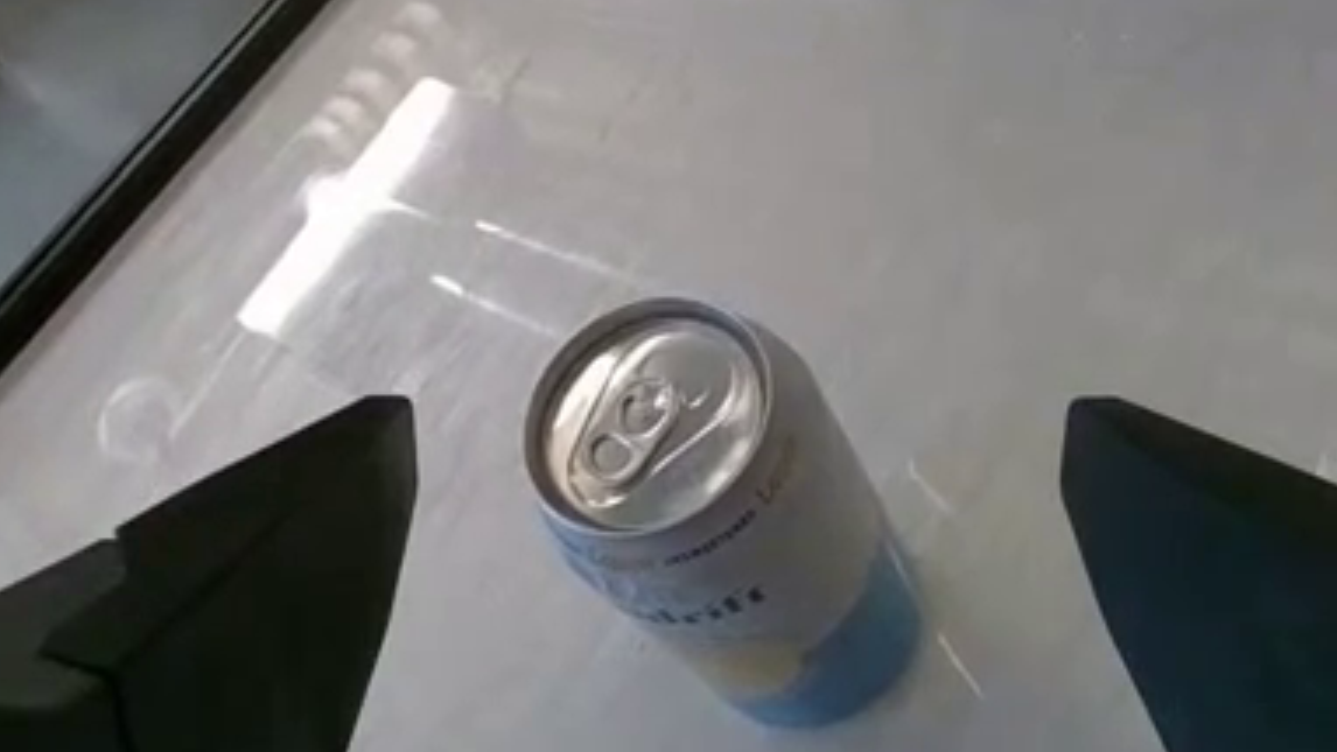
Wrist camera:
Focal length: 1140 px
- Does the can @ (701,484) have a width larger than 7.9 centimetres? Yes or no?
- no
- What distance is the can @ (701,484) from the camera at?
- approximately 21.5 centimetres
